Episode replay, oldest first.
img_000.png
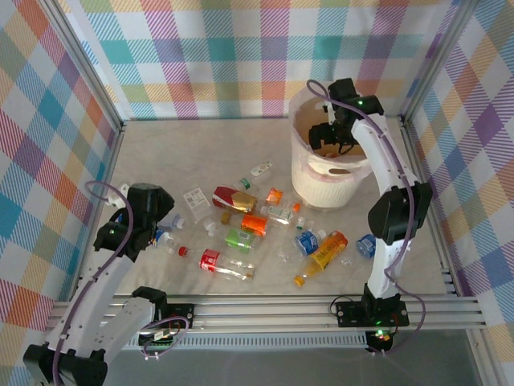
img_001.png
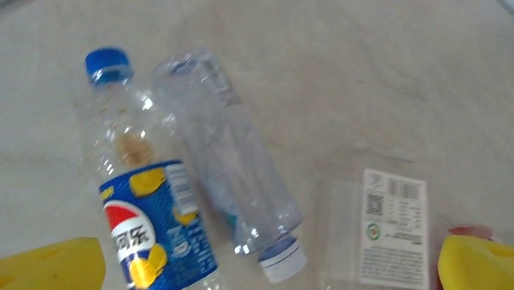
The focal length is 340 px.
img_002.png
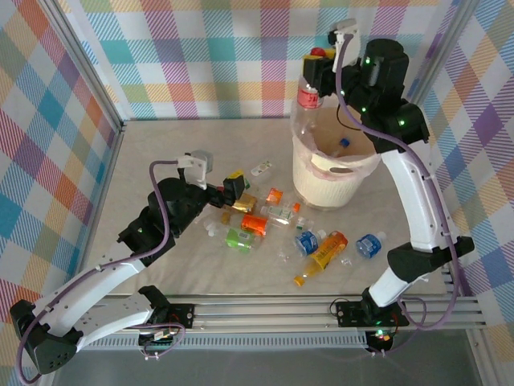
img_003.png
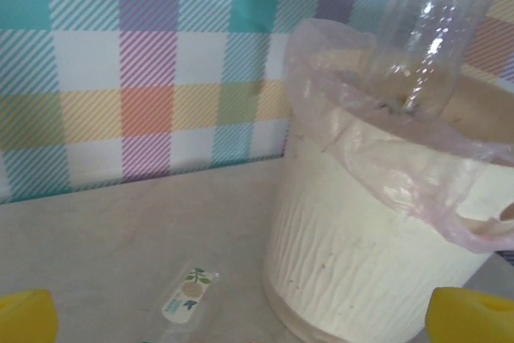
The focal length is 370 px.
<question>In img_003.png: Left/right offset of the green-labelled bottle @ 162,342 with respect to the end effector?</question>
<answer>left by 0.077 m</answer>
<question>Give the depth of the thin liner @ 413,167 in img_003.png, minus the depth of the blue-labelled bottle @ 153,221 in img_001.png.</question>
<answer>0.068 m</answer>
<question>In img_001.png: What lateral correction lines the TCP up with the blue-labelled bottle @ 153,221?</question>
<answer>left by 0.070 m</answer>
